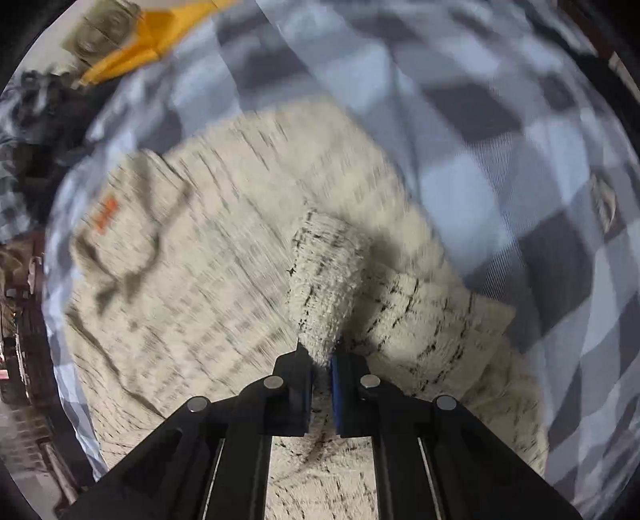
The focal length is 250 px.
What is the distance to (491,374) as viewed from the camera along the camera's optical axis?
12.5cm

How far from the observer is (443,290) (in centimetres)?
12.6

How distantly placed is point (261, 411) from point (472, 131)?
0.20 m

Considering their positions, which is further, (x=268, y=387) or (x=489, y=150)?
(x=489, y=150)

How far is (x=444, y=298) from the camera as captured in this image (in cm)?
12.6

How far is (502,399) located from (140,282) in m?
0.34

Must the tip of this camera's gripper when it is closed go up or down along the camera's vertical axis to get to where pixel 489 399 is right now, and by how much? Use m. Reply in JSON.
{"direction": "down", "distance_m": 0.050}

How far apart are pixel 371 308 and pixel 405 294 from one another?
20 mm

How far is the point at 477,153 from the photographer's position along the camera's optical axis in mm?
128

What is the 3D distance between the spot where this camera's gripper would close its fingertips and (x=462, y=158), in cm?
14.5

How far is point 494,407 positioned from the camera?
11.9cm

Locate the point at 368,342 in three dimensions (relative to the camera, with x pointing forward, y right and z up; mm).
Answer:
(128, 26, -37)

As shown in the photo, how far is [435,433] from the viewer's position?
6.2 centimetres

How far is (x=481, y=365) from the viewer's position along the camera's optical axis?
11.8 cm

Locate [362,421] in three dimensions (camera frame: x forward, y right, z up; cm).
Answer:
(7.3, 1.5, -5.1)

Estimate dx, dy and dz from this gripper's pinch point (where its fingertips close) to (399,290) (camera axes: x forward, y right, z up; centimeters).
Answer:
(0.0, 4.2, 2.7)

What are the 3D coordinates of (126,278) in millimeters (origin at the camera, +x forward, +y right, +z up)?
(211, -214, -7)

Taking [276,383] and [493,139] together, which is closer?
[276,383]

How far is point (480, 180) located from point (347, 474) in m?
0.21

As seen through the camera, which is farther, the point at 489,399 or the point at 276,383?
the point at 489,399

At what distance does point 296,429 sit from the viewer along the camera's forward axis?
70 millimetres

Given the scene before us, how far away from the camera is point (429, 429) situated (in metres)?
0.07

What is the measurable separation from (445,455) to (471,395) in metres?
0.10
